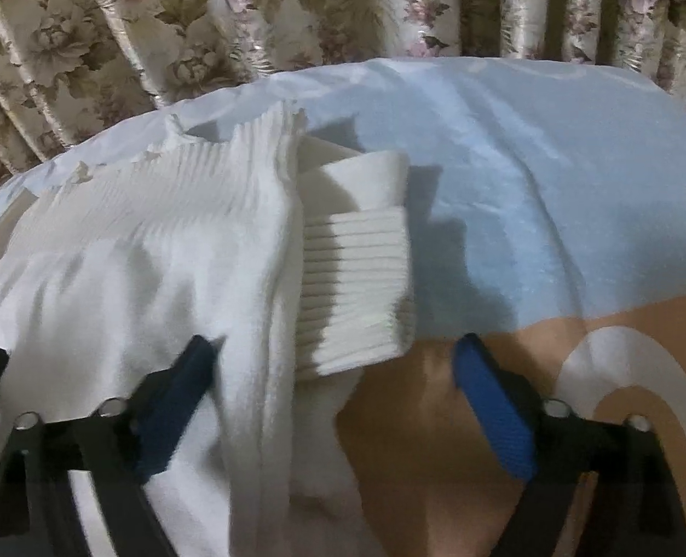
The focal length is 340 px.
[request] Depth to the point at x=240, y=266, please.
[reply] 11.7 cm
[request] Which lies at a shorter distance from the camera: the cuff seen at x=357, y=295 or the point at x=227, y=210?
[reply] The cuff seen at x=357, y=295
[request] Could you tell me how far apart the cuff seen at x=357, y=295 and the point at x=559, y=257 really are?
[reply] 8.9 cm
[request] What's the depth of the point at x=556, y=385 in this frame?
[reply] 9.8 cm
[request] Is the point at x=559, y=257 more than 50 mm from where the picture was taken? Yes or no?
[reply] Yes
